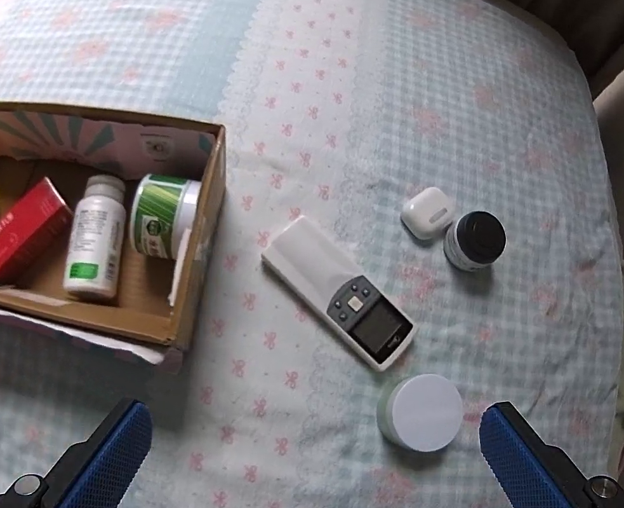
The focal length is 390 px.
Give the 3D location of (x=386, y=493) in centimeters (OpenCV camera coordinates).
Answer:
(6.7, 21.4, 30.1)

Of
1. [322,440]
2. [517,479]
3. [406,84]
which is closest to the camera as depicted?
[517,479]

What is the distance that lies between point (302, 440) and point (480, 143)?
1.298 ft

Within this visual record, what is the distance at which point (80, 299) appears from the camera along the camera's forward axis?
12.04 inches

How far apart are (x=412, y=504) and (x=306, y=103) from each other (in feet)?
1.41

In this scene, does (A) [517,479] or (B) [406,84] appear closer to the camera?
(A) [517,479]

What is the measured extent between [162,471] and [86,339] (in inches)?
5.54

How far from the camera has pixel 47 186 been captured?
1.013 feet

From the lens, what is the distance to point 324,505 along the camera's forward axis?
29.0cm

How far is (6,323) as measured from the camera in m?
0.29

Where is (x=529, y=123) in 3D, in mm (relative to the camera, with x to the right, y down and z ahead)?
(308, -194, 478)

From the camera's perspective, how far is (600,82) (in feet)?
2.23

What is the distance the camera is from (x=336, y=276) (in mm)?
356

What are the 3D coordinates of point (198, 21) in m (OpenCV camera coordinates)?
(-0.152, -0.318, 0.448)

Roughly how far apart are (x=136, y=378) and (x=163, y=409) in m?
0.04

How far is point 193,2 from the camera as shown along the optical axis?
0.46m

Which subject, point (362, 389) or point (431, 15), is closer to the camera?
point (362, 389)

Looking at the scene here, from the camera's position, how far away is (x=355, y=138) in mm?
415

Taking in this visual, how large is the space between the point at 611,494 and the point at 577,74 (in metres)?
0.78

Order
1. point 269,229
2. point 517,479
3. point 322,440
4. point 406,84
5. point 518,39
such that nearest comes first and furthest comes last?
point 517,479 < point 322,440 < point 269,229 < point 406,84 < point 518,39

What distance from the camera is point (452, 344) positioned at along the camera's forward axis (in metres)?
0.36

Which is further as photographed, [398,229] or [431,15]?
[431,15]

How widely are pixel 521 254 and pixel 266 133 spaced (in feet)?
1.02
